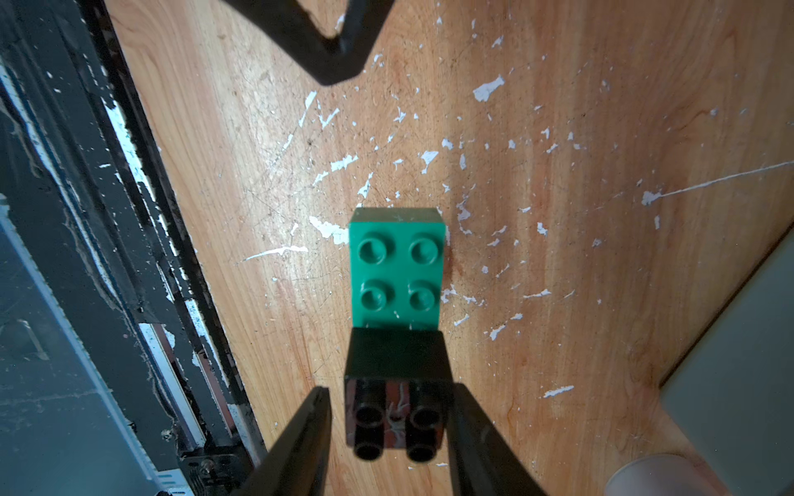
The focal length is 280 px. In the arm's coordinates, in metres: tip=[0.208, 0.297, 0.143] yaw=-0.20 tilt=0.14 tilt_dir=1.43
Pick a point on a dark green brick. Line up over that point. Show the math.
Dark green brick: at (397, 271)
Going straight down, the gripper lands at: (390, 400)
Offset right in the image ≈ 0.001 m
Offset up in the image ≈ 0.038 m
Image right, in the arm's axes = (cos(yaw), sin(yaw)) = (cos(-0.20), sin(-0.20)) = (0.980, -0.199)
Image up, in the arm's axes = (-sin(yaw), cos(yaw)) = (0.199, 0.980)
Move = offset right × image right + offset up × image up = 0.001 × (0.980, -0.199) + 0.038 × (0.199, 0.980) = (0.009, 0.037) m
New position = tip + move = (0.208, 0.297) + (0.009, 0.037) = (0.217, 0.334) m
Distance to move = √(0.009² + 0.037²) = 0.038 m
Already lined up (within 0.02 m)? 0.038 ≥ 0.02, so no
